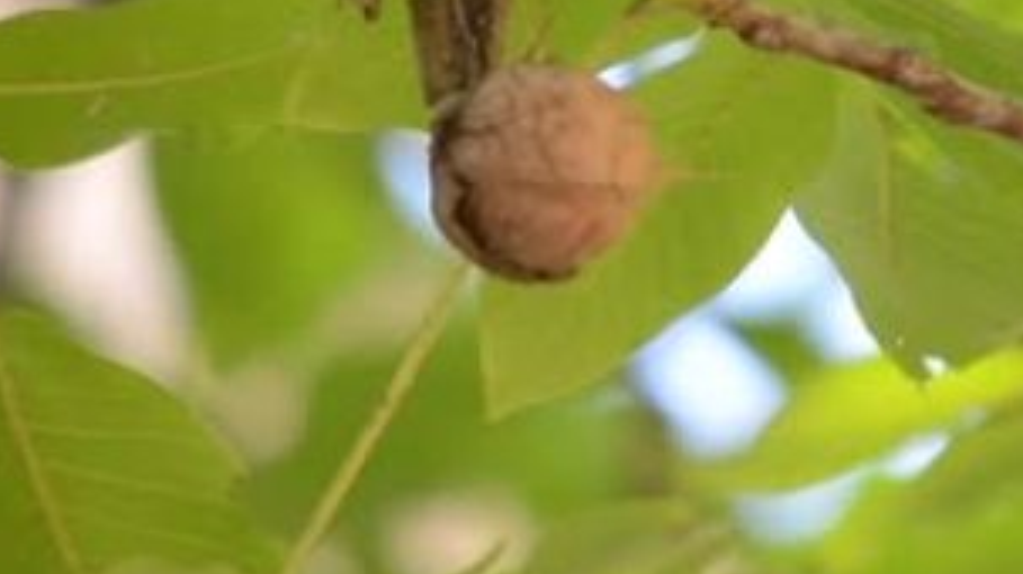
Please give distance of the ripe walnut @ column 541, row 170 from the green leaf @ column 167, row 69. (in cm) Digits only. 13.7
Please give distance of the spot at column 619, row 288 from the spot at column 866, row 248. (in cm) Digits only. 4.8
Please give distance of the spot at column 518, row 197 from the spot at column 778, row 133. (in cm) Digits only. 16.5
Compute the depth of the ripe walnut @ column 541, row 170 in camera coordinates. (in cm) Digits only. 89.3
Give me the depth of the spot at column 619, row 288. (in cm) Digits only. 104.4
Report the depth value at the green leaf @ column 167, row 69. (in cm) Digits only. 101.2
